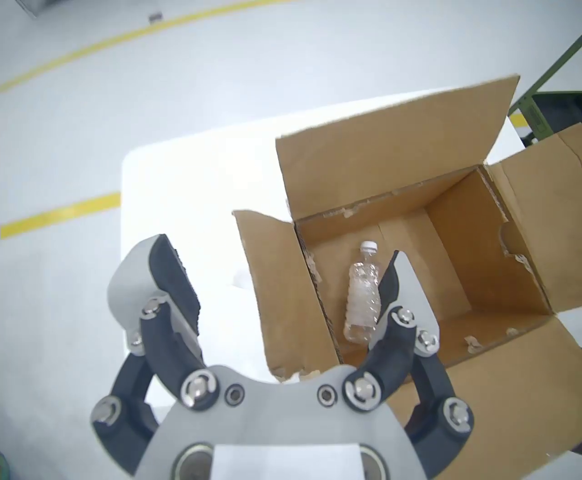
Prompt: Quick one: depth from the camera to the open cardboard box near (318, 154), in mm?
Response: ~243 millimetres

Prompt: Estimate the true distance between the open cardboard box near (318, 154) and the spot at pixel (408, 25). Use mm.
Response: ~2157 millimetres

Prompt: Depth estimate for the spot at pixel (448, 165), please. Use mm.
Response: ~296 millimetres

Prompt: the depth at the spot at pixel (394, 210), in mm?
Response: ~397 millimetres

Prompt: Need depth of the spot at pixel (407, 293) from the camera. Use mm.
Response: ~96 millimetres

